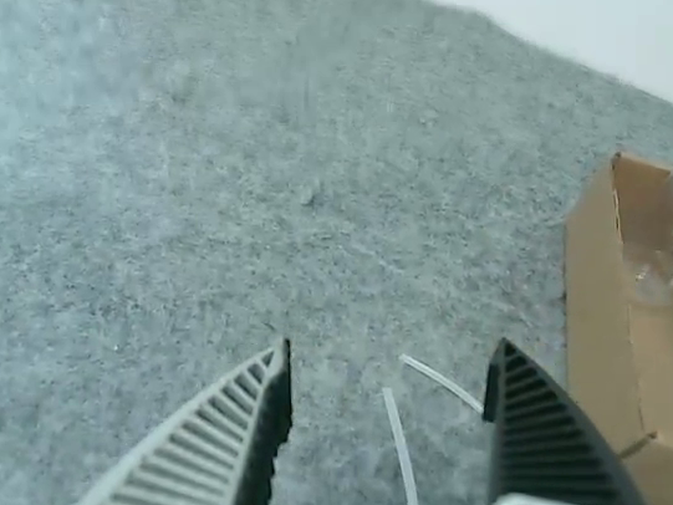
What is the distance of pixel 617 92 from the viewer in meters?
0.422

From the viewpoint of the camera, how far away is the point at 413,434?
0.696ft

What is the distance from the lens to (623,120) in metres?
0.401

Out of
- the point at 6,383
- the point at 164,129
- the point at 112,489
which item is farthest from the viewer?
the point at 164,129

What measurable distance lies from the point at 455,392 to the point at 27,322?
0.560 feet

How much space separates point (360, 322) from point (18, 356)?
0.134 m

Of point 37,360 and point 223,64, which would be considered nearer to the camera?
point 37,360

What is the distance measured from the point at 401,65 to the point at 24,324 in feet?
0.910

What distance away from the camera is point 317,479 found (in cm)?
19.9

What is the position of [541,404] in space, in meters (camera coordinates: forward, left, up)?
(0.101, -0.038, -0.028)

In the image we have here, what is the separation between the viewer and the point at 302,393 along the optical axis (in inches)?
8.69

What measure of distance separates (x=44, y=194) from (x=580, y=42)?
0.426m

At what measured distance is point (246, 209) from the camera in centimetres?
27.3

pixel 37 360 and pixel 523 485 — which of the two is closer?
pixel 523 485

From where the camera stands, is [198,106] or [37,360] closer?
[37,360]

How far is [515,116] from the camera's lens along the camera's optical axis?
1.242ft

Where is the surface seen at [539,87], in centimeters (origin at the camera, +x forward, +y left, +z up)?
(40.7, -14.7, 11.9)

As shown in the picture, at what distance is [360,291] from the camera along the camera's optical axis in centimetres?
25.3

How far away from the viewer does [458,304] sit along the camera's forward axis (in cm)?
25.7

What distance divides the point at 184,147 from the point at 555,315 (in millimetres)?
204

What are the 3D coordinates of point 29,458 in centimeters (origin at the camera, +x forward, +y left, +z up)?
(19.5, 10.6, -7.1)

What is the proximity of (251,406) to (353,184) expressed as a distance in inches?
7.98

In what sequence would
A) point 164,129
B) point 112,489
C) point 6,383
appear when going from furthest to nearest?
point 164,129
point 6,383
point 112,489
